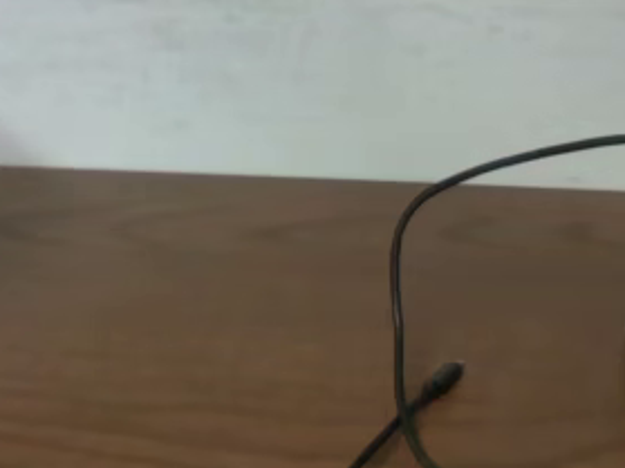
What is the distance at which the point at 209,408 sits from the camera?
373 mm

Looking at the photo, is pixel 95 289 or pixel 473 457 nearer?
pixel 473 457

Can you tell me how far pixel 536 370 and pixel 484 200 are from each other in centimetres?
22.2

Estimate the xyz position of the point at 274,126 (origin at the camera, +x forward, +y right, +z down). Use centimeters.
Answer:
(61.7, -2.8, -8.6)

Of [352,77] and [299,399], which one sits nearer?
[299,399]

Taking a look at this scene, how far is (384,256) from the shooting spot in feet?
1.649

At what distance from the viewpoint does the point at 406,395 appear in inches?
14.57

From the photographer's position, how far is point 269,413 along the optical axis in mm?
366

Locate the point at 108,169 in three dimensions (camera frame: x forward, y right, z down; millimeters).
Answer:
(660, -165, -52)

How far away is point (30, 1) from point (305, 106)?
21.4 cm

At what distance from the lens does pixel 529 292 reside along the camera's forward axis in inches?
17.68

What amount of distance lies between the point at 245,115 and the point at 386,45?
128 mm

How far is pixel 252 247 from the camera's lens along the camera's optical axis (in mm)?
523

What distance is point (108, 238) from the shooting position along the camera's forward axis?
54.7cm

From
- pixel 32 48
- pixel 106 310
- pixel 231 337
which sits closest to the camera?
pixel 231 337

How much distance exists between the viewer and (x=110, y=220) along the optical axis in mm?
573

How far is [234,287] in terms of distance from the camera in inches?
18.79

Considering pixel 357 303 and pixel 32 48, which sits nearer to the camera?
pixel 357 303

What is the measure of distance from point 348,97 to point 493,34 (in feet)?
0.407

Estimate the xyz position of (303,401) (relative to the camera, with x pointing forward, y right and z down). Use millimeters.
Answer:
(371, -4, 85)

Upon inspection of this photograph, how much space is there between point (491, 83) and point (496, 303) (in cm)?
20.7

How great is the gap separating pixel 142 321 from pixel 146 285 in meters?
0.042

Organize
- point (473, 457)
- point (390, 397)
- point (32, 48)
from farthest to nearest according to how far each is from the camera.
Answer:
point (32, 48), point (390, 397), point (473, 457)
